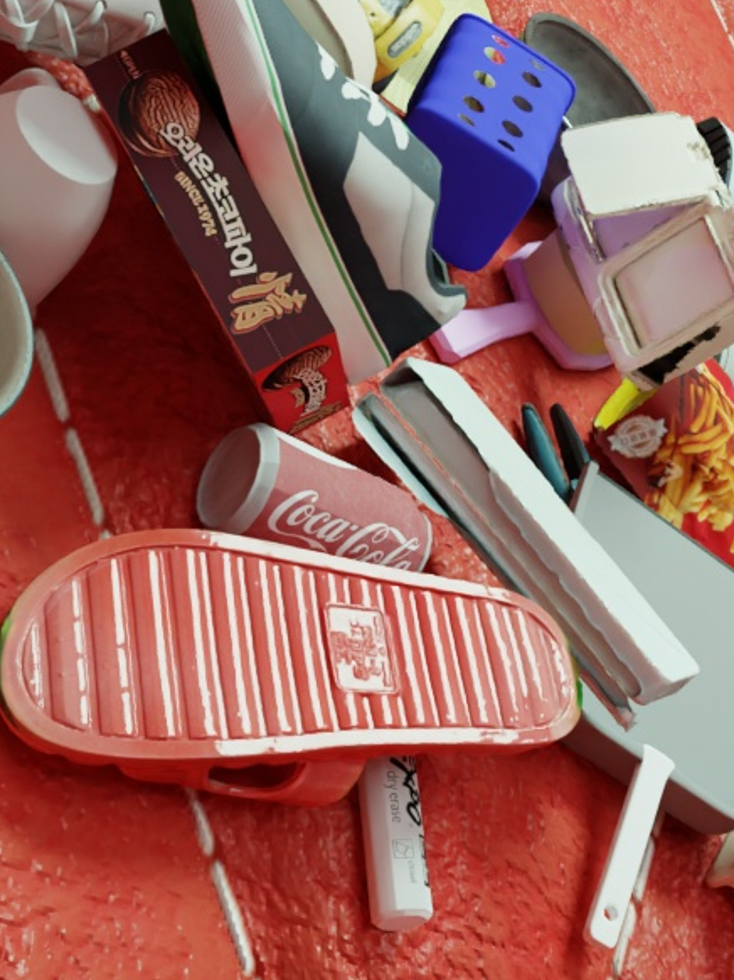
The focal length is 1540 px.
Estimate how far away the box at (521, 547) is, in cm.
72.2
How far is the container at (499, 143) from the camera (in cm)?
88.1
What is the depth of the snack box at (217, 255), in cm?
65.2
